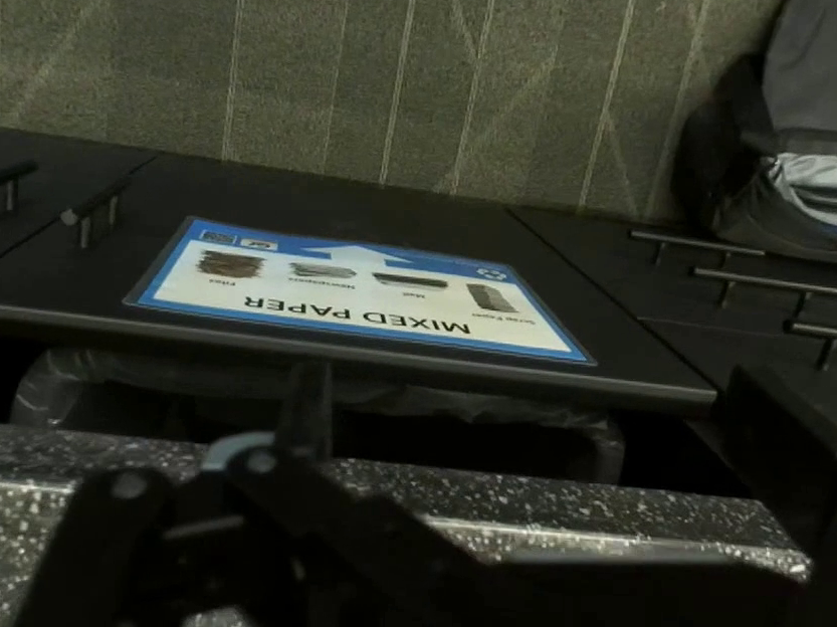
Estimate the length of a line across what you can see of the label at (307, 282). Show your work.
Physical span ≈ 28.6 cm
Opposite edges: (157, 261), (551, 317)
Span in pixels = sqrt((551 - 157)^2 + (317 - 261)^2) = 398 px
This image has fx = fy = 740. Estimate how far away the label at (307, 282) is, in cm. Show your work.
Depth = focal length * physical span / span in pixels = 740 * 28.6 / 398 = 53.2 cm
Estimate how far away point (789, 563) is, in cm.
27.4
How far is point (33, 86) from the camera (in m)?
0.985
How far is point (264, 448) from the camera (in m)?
0.116
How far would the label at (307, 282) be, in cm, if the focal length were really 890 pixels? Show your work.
Depth = focal length * physical span / span in pixels = 890 * 28.6 / 398 = 64.0 cm
